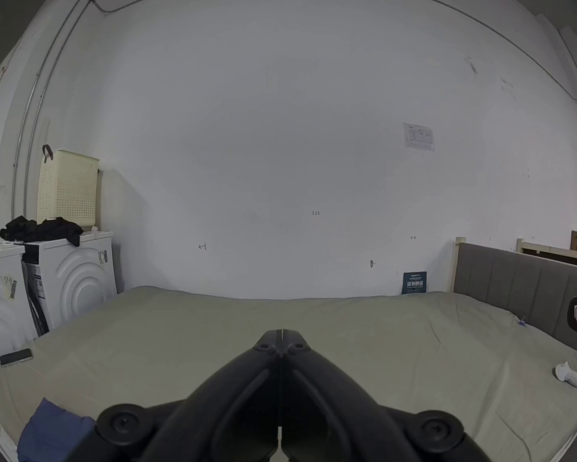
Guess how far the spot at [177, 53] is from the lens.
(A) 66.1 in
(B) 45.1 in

(B) 45.1 in

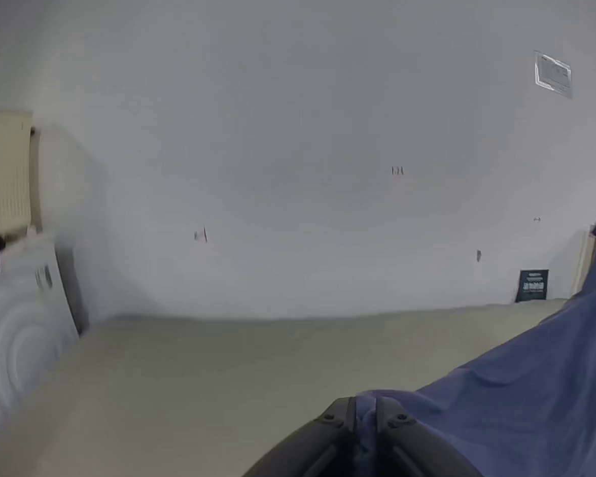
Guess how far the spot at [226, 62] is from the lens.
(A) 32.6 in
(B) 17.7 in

(A) 32.6 in

